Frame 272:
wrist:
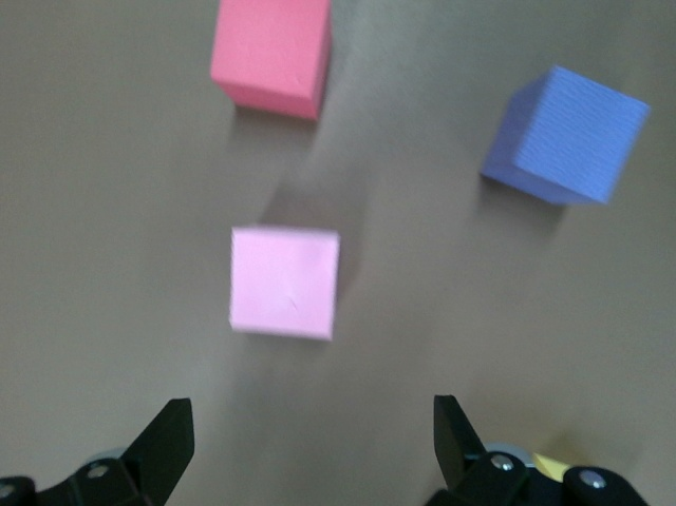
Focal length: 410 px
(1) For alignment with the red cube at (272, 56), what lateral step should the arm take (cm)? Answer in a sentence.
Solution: To line the gripper up with the red cube at (272, 56), it needs to move 2.6 cm to the left.
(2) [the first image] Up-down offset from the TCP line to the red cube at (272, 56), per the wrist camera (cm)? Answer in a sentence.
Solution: In the gripper's frame, the red cube at (272, 56) sits relative to its pointing line, up or down, at 16.3 cm up.
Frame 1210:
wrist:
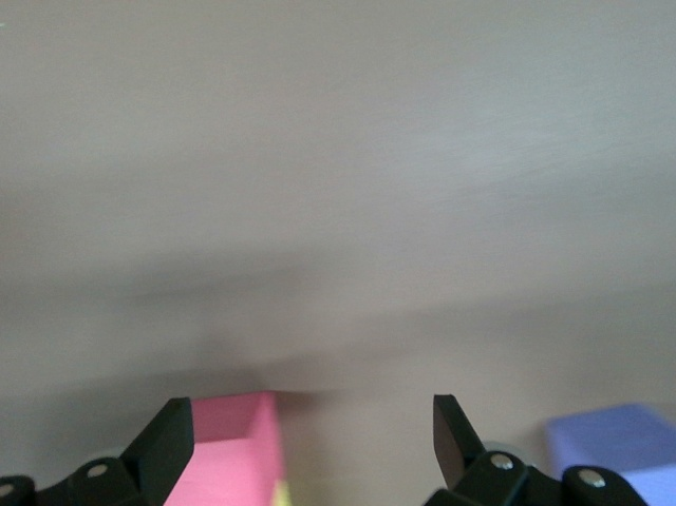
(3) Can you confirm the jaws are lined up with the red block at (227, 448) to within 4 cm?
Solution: No
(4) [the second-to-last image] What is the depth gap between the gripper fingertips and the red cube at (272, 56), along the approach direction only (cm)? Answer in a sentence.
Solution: The forward offset of the red cube at (272, 56) from the gripper's fingertips along the gripper's pointing direction is 8.6 cm.
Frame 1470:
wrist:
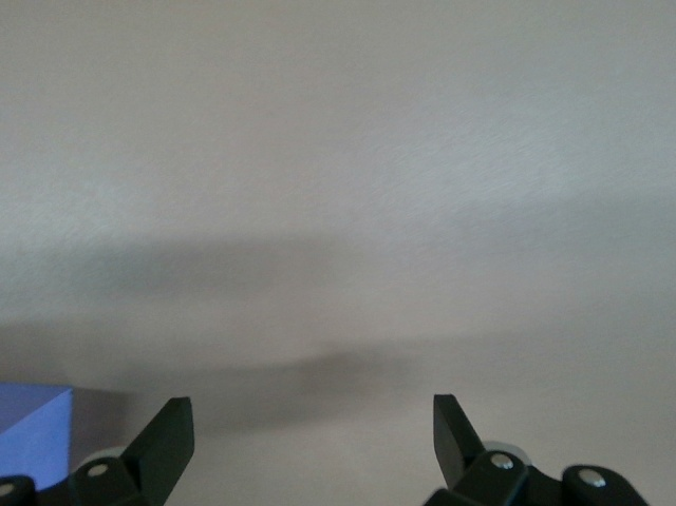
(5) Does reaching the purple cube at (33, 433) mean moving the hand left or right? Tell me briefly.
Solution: The purple cube at (33, 433) lies to the gripper's left.
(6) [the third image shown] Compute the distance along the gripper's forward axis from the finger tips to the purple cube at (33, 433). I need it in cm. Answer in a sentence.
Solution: Looking down the gripper's axis, the fingertips are behind the purple cube at (33, 433) by 3.2 cm.
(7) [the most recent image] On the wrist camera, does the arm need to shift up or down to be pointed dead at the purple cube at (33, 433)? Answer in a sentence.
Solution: Per the wrist feed, pointing the jaws at the purple cube at (33, 433) needs a move down.
